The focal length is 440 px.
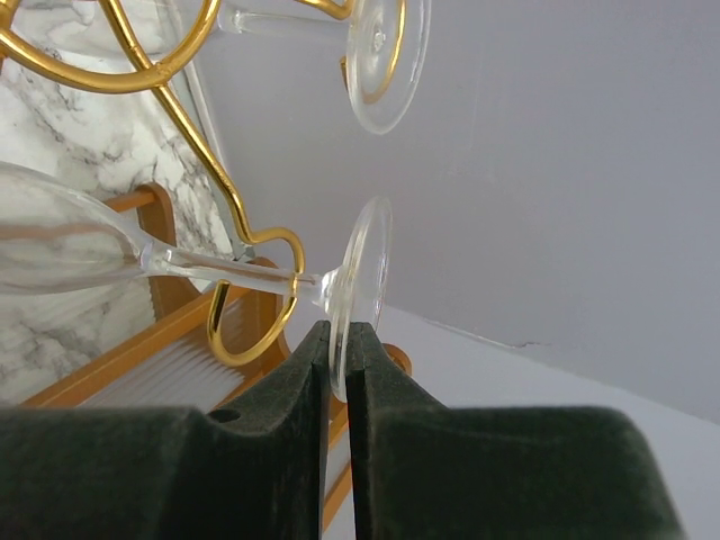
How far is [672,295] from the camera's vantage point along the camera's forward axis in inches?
15.45

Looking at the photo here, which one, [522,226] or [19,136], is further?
[522,226]

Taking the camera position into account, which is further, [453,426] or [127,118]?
[127,118]

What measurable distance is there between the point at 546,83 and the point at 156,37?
0.351 metres

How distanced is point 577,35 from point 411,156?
17.0 centimetres

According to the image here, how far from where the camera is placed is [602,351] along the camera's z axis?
0.476 meters

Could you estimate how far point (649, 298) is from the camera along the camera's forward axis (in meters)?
0.406

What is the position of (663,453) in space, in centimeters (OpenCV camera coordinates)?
(31.0, 18.7, 45.0)

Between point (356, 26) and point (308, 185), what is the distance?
1.214 feet

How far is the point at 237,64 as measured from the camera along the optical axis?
44.4 cm

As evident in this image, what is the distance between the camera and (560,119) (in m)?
0.338

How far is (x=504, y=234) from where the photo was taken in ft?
1.429

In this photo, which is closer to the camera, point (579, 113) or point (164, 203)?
point (579, 113)

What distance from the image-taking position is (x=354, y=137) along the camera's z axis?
441mm

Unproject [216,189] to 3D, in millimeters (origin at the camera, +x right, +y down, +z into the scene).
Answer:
(-180, -102, 547)

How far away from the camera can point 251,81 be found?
0.451 meters

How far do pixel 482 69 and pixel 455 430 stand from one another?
36.1cm
